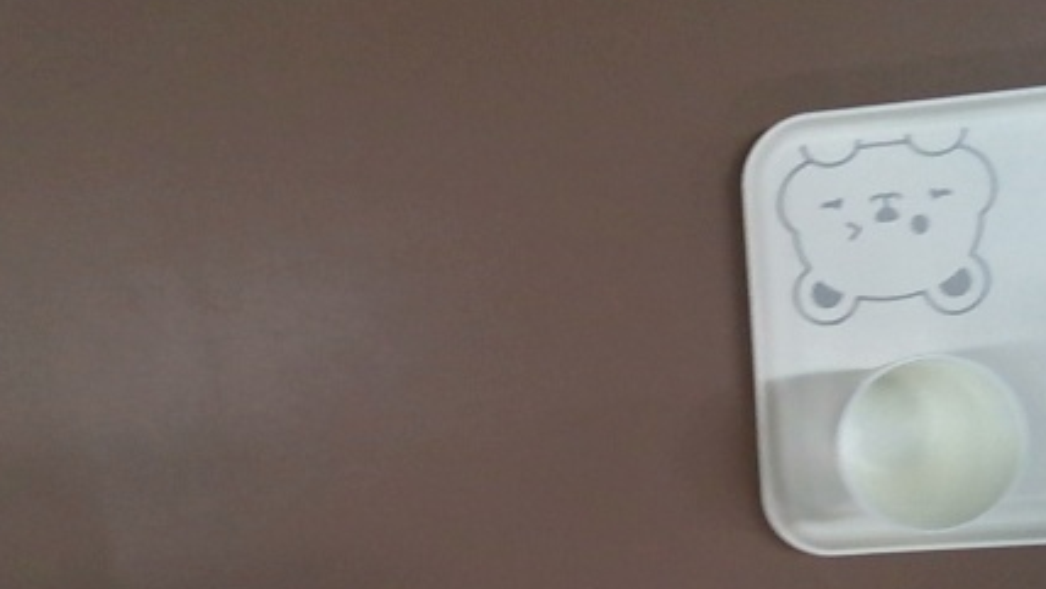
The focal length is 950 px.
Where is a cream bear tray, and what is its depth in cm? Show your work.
Location: (1020, 289)
Opposite edges: (1011, 95), (1033, 541)
Span in pixels = √((1033 - 1011)² + (541 - 95)²) = 447 px
True span ≈ 21.9 cm
Depth = focal length × true span / span in pixels = 950 × 21.9 / 447 = 46.5 cm
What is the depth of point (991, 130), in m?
0.456
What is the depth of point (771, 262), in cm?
47.8
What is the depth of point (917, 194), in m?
0.464
